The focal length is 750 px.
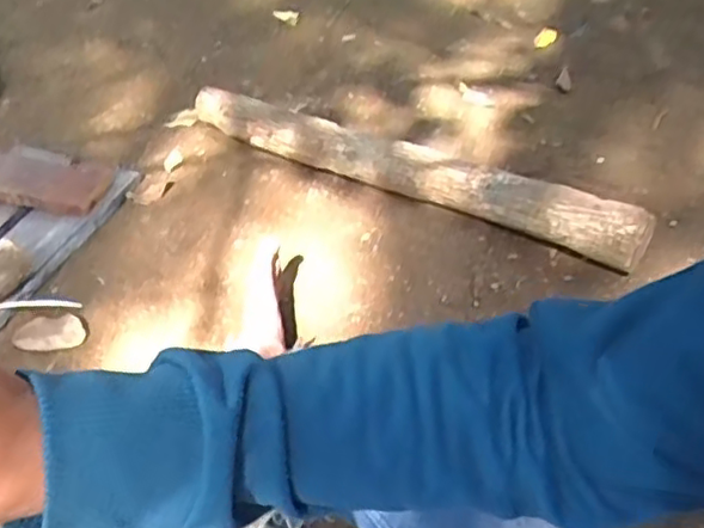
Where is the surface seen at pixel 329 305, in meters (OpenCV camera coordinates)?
(-0.033, 0.060, 1.095)

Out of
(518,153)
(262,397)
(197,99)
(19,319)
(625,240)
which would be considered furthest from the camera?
(197,99)

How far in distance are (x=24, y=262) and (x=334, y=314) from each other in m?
0.52

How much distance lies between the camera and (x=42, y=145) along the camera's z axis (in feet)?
5.25

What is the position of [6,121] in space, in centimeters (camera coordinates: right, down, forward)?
(-76.0, -31.4, 165.1)

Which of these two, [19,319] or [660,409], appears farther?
[19,319]

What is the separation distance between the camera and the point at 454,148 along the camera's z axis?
4.435ft

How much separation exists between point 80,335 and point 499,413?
0.95 meters

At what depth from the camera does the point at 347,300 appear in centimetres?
109.8

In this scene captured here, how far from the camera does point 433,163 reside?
121.6 centimetres

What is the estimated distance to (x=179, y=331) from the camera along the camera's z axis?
1124mm

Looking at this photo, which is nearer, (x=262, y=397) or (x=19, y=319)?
(x=262, y=397)

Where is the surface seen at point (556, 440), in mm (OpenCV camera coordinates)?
(88, 76, 325)

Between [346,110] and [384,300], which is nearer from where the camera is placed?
[384,300]

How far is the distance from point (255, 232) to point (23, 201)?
44.8 centimetres

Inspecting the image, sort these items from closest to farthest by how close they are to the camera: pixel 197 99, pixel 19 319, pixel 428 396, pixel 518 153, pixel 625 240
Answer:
pixel 428 396 → pixel 625 240 → pixel 19 319 → pixel 518 153 → pixel 197 99

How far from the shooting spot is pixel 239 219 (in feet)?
4.37

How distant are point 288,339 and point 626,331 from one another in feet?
2.42

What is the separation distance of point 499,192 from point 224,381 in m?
0.90

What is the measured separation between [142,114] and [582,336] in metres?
1.47

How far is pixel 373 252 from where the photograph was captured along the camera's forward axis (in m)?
1.20

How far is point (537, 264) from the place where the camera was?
3.745 ft

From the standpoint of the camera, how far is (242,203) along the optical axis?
53.70 inches
